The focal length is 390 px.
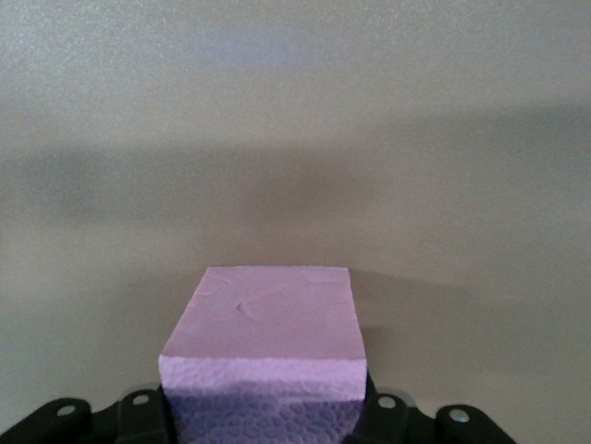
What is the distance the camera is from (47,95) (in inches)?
5.75

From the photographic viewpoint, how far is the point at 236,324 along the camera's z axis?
0.124 metres

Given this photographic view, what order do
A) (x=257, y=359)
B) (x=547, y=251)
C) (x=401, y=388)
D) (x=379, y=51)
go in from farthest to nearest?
1. (x=401, y=388)
2. (x=547, y=251)
3. (x=379, y=51)
4. (x=257, y=359)

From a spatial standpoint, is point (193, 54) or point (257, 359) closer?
point (257, 359)

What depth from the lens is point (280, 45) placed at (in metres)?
0.135

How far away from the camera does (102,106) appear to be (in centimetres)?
14.6

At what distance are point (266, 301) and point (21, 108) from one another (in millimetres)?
119

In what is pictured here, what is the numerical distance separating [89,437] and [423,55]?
15.6 centimetres

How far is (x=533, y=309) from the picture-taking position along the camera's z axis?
0.535ft

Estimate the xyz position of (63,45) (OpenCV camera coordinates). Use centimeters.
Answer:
(-8.3, -6.3, 14.0)

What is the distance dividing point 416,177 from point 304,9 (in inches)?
2.81

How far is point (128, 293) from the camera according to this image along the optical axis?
0.174 m

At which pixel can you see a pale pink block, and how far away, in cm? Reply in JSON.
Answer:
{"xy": [267, 336], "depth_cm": 11.8}

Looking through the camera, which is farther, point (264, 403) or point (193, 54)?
point (193, 54)

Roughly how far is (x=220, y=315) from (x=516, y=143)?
123 millimetres

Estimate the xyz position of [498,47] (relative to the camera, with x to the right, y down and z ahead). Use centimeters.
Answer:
(6.9, -5.9, 13.0)

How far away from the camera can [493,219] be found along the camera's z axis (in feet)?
0.494

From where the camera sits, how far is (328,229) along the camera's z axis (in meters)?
0.157
